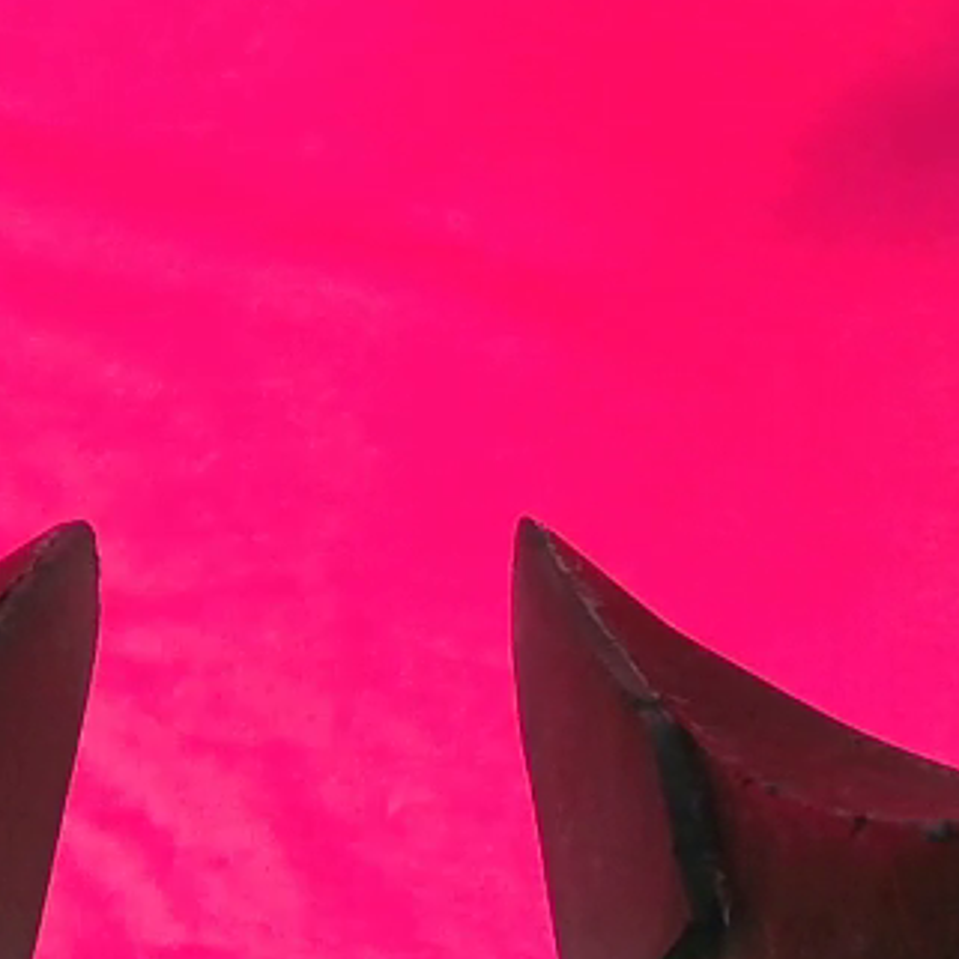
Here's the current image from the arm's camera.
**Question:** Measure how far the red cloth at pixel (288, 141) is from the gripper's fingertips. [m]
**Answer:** Approx. 0.102 metres.

